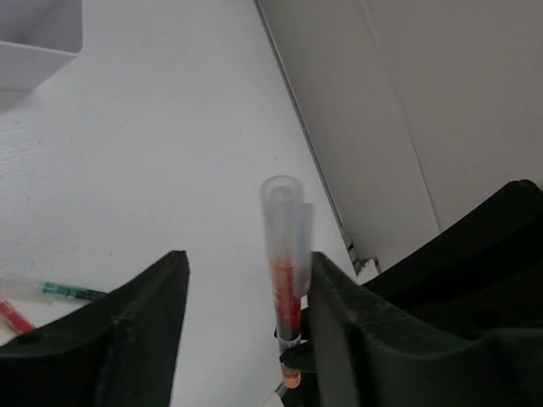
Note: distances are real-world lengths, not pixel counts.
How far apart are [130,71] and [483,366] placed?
470 mm

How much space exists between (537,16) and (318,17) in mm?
333

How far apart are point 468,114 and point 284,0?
379mm

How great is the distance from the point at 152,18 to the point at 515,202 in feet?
1.496

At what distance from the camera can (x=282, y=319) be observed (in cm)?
16.2

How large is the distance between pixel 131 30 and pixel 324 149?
44.3cm

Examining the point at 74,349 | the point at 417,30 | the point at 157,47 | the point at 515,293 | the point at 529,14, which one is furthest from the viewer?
the point at 417,30

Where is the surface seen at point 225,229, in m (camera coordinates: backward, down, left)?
(-0.508, 0.031, 0.056)

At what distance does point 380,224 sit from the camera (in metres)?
0.810

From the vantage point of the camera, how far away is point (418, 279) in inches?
6.98

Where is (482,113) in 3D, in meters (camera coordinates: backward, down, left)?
(-0.679, -0.144, -0.337)

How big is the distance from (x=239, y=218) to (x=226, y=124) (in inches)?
5.10

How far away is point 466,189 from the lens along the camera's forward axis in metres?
0.723

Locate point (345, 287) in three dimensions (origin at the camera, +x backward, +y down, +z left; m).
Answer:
(-0.104, 0.021, -0.018)

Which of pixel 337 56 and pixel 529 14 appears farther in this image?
pixel 337 56

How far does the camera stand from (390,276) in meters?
0.182

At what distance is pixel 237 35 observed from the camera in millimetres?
638

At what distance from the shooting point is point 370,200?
2.637 ft

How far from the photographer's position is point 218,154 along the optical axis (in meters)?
0.533

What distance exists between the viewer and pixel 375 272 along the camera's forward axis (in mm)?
824

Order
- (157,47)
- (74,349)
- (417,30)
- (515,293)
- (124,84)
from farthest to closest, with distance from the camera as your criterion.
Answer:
(417,30), (157,47), (124,84), (515,293), (74,349)

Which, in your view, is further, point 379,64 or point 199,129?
point 379,64
